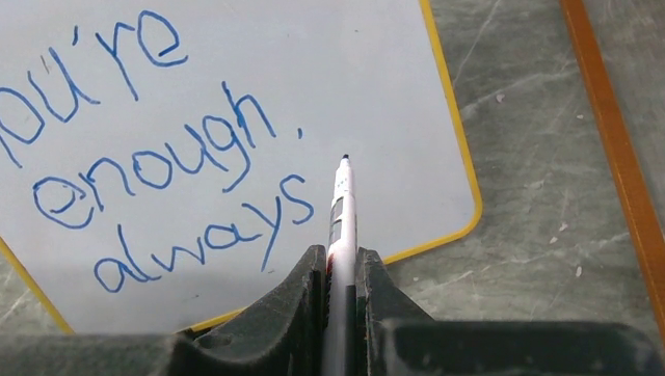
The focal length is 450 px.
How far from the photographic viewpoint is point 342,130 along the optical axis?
0.32m

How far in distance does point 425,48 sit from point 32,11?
248 mm

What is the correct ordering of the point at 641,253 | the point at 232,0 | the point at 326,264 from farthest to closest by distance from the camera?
the point at 641,253
the point at 232,0
the point at 326,264

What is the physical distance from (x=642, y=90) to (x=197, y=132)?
0.39m

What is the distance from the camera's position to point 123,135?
1.053 ft

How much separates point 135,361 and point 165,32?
30.0cm

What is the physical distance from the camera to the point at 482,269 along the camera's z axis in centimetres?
36.1

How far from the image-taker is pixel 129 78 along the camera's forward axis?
308 millimetres

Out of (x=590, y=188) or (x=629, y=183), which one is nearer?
(x=629, y=183)

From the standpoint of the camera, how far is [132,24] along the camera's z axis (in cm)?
29.7

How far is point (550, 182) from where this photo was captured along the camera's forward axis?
38.2 cm

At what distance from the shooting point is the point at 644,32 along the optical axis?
0.43 m

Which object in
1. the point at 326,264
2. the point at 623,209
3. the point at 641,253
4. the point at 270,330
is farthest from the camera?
the point at 623,209

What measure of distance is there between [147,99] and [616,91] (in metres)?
0.40

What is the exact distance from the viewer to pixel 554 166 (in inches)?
15.28

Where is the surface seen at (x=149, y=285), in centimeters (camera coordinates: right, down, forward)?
(-14.4, 7.7, 36.2)

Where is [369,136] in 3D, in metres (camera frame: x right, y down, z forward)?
(0.027, -0.037, 0.324)

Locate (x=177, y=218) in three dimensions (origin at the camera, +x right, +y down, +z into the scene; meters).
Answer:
(-0.115, 0.023, 0.344)

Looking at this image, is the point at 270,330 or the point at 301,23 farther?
the point at 301,23

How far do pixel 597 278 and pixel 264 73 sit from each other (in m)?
0.29

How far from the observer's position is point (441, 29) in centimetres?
50.8

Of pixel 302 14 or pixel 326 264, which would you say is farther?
pixel 302 14

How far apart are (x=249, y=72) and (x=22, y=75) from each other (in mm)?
145
